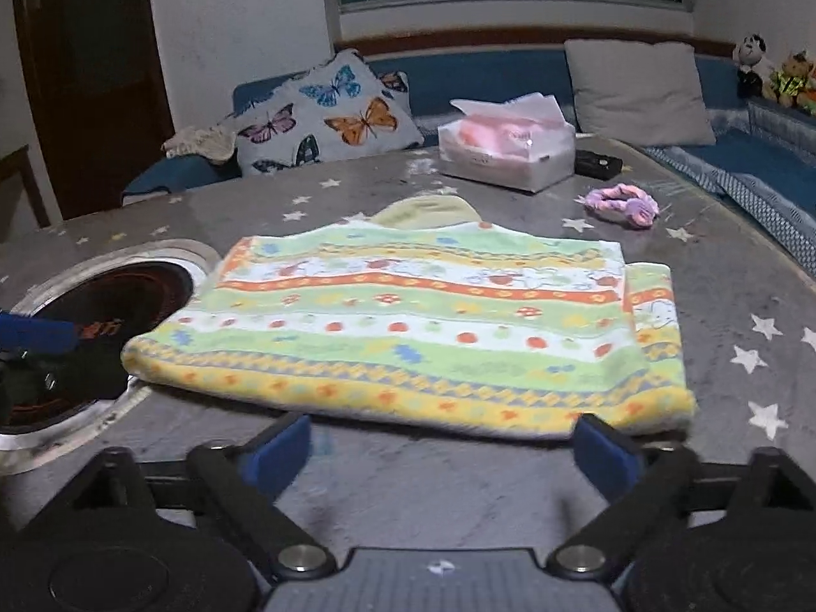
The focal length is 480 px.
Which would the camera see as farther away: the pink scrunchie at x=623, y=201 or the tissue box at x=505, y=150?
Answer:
tissue box
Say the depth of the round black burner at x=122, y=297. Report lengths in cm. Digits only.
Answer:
36.1
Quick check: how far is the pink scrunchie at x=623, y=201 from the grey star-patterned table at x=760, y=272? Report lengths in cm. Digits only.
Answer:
13.1
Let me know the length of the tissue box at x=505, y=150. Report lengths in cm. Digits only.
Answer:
14.6
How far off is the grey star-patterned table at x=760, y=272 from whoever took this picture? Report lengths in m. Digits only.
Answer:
0.304
